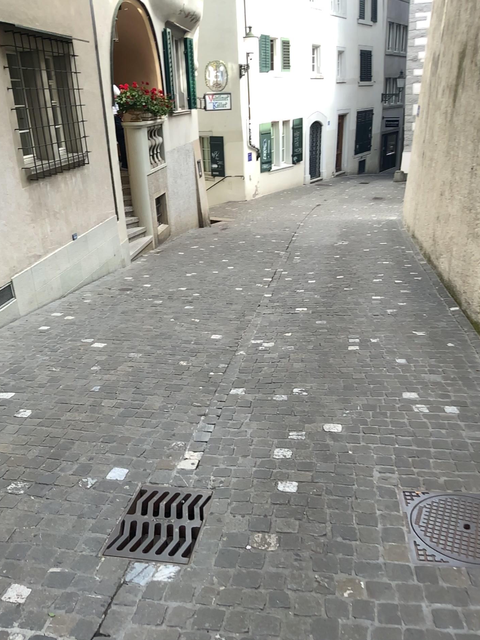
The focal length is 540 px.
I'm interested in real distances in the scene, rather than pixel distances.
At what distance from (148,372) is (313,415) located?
1362mm

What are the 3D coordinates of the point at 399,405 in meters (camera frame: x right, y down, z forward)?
(1.01, 0.54, 3.42)

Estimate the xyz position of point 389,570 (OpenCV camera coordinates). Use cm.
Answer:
(57, 95, 207)

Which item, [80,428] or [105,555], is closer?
[105,555]

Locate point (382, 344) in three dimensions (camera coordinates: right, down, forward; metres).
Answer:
(1.18, 0.21, 4.49)

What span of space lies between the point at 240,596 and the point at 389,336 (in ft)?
10.1

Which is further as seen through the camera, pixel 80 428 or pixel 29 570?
pixel 80 428

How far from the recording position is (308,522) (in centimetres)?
236

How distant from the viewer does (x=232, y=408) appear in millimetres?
3475

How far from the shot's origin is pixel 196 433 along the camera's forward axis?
10.4ft

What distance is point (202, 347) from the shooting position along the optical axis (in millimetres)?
4565

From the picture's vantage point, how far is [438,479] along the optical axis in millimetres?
2638

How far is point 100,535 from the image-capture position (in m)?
2.32

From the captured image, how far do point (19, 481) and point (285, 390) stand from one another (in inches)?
69.7

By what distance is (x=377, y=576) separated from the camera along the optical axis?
204 centimetres

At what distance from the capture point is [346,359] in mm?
4214

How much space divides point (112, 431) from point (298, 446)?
1.09 metres

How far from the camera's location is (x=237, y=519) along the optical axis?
7.90 ft

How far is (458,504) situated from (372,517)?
41 centimetres

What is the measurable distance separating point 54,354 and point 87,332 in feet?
1.91
